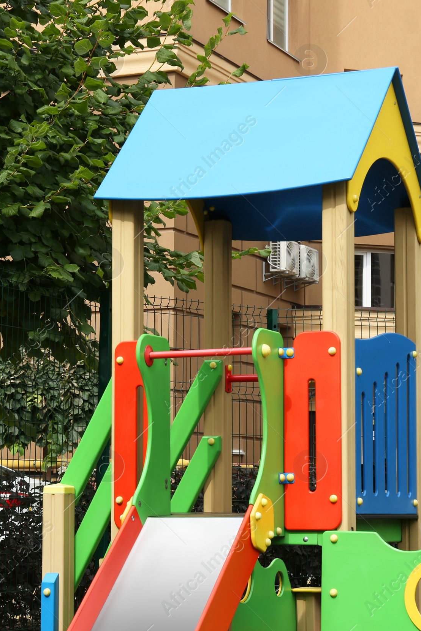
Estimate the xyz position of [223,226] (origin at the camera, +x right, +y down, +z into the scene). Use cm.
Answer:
(9, -58, 700)

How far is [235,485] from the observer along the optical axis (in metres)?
9.00

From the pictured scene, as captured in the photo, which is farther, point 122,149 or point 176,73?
point 176,73

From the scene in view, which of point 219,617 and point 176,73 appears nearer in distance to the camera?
point 219,617

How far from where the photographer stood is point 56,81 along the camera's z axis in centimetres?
822

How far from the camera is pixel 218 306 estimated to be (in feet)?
22.4

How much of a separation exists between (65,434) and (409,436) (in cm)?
310

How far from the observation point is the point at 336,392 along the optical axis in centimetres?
552

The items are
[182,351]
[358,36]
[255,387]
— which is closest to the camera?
[182,351]

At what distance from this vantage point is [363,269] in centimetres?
1930

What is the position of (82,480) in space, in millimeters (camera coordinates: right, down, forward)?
(-681, 878, 5620)

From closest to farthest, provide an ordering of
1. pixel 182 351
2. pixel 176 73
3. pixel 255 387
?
pixel 182 351 → pixel 255 387 → pixel 176 73

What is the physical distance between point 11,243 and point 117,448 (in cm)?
260

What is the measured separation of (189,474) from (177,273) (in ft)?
9.30

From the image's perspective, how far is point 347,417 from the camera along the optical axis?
18.0 ft

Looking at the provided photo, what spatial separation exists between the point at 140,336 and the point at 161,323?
400 cm

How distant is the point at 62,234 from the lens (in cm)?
794

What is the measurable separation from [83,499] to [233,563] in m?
3.81

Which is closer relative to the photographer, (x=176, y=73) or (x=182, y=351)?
(x=182, y=351)

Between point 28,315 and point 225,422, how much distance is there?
209 centimetres

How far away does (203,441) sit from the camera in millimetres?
6448

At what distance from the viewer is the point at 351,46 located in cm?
1843

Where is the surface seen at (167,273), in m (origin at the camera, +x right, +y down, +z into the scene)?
(-0.35, -0.35, 8.79)
